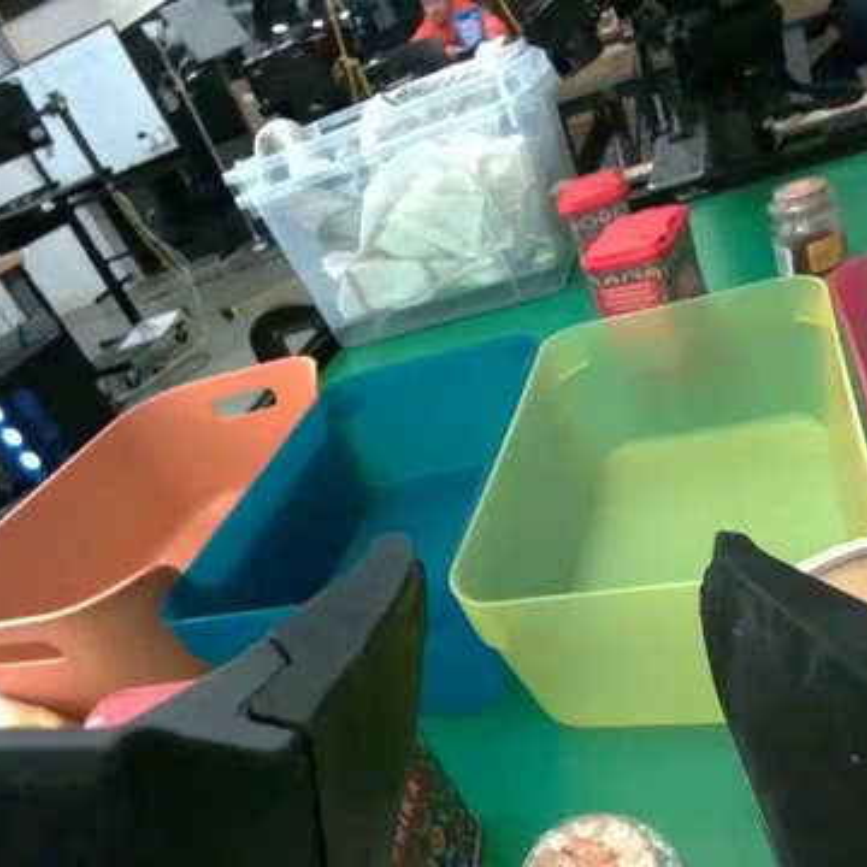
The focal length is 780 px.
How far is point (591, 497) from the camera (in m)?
0.41
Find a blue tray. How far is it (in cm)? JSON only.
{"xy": [376, 470], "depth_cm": 47.9}
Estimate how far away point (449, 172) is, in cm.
66.5
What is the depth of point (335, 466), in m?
0.45
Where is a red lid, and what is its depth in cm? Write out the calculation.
Pixel: (639, 237)
Edges: (585, 252), (686, 227)
Apparent size = √((686 − 585)² + (252 − 227)²) = 104 px
True size ≈ 6.0 cm
Depth = focal length × true size ÷ apparent size = 780 × 6.0 ÷ 104 = 45.0 cm
